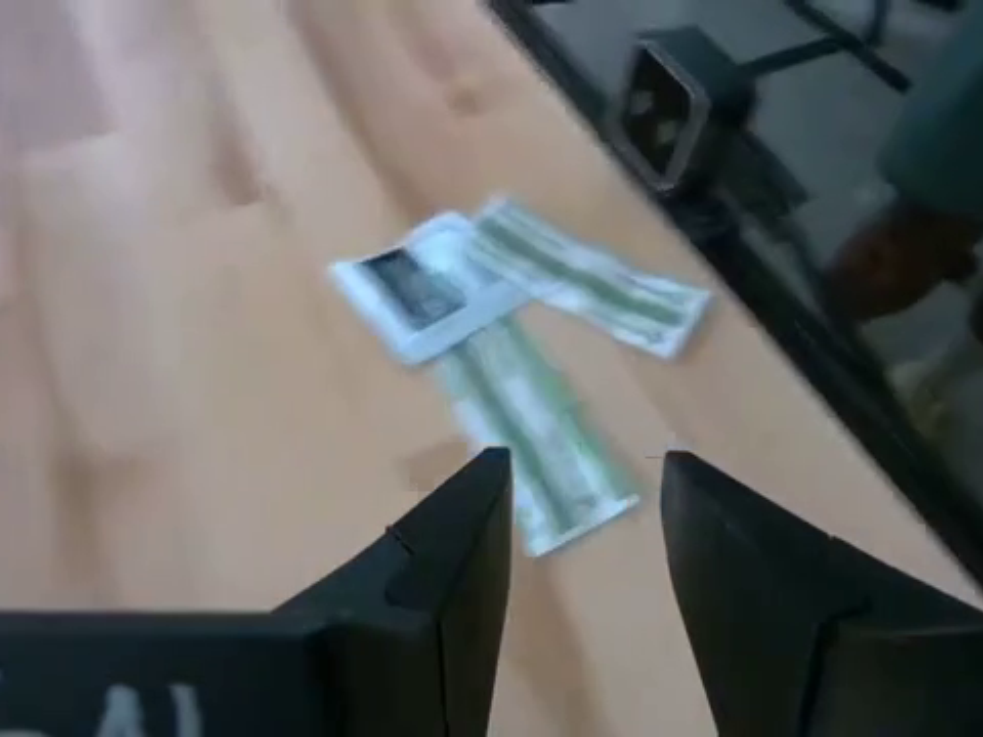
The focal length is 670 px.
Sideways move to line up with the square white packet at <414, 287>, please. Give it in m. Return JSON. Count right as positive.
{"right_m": -0.054}
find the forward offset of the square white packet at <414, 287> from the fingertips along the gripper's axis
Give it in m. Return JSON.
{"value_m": 0.135}
